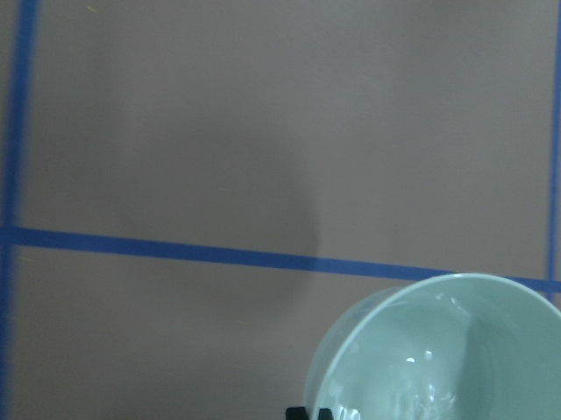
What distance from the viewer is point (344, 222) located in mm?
286

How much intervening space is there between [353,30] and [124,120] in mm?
171

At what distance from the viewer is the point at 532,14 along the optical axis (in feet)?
1.085

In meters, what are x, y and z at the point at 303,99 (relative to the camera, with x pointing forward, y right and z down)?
(0.281, 0.016, -0.078)

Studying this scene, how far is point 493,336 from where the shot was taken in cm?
20.4

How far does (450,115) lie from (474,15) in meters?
0.084

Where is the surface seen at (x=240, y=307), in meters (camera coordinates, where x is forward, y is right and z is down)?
(0.267, -0.026, 0.063)

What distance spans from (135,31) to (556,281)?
0.365 m

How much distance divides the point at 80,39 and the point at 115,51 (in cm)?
2.1

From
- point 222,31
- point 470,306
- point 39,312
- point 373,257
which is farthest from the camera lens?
point 373,257

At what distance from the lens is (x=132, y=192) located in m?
0.253

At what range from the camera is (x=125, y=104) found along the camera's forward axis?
0.253 m

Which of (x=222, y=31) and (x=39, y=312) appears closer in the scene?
(x=39, y=312)

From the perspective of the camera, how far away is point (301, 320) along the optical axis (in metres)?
0.277

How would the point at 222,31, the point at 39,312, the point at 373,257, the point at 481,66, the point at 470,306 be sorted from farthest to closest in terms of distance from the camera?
the point at 481,66, the point at 373,257, the point at 222,31, the point at 39,312, the point at 470,306

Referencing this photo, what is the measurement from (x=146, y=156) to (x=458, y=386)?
22.2 cm

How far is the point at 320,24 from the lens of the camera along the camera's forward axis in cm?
28.5

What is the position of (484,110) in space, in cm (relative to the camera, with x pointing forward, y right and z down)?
(31.6, 15.9, -7.9)

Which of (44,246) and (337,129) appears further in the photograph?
(337,129)

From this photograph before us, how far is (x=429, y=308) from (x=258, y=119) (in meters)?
0.158

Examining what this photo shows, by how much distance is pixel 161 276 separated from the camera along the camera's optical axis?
0.256m

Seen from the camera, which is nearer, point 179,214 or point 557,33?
point 179,214

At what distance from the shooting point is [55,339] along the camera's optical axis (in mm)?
240
